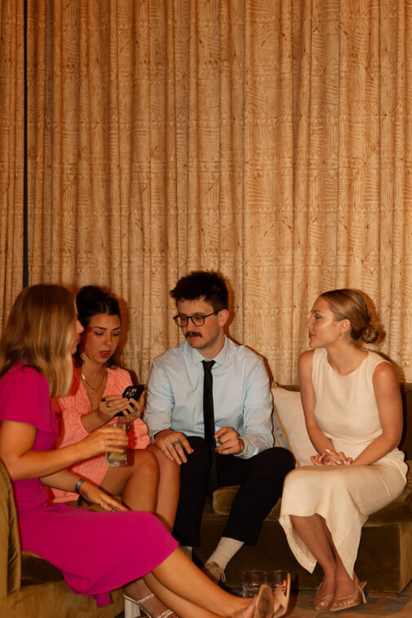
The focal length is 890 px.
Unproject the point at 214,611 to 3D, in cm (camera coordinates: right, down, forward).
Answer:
(3, 90, 271)

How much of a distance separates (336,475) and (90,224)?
2035mm

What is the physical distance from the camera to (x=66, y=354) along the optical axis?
2.74m

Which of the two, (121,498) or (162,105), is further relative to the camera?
(162,105)

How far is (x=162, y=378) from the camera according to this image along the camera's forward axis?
384 centimetres

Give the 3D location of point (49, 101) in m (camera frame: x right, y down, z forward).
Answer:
(-0.83, -1.09, 4.66)

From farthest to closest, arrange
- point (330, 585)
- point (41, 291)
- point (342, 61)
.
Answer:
point (342, 61), point (330, 585), point (41, 291)

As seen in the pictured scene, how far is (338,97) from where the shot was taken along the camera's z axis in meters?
4.23

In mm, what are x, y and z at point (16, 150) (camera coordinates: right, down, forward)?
(-978, -816, 4590)

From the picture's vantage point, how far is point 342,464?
11.4 ft

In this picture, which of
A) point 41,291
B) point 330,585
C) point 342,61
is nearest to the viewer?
point 41,291

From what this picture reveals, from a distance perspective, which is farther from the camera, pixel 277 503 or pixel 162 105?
pixel 162 105

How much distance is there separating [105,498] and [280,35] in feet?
8.09

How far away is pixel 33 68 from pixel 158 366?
5.99 ft

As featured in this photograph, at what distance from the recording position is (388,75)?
4.21m

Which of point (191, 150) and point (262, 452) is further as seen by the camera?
point (191, 150)

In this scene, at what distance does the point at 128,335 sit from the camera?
456cm

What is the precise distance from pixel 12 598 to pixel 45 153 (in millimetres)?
2705

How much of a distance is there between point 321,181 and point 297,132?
276 mm

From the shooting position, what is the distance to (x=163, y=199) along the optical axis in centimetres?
452

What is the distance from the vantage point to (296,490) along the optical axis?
322 centimetres

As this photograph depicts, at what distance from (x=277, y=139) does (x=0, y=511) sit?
97.3 inches

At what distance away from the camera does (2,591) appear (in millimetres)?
2512
